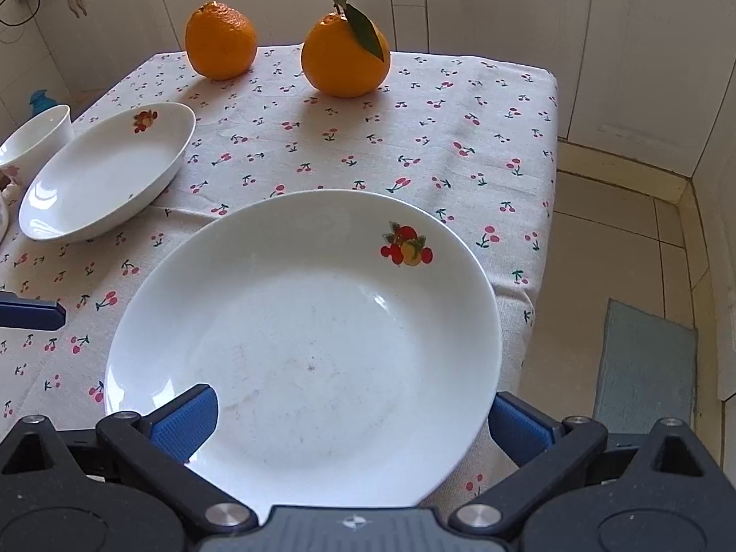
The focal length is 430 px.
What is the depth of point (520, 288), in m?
0.228
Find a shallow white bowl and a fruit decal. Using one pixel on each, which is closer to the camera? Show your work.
Shallow white bowl: pixel (351, 369), depth ≈ 18.7 cm
Fruit decal: pixel (404, 247), depth ≈ 21.4 cm
Compare the depths: 18.7 < 21.4
Closer: shallow white bowl
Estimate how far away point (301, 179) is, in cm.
30.4
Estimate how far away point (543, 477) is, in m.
0.065
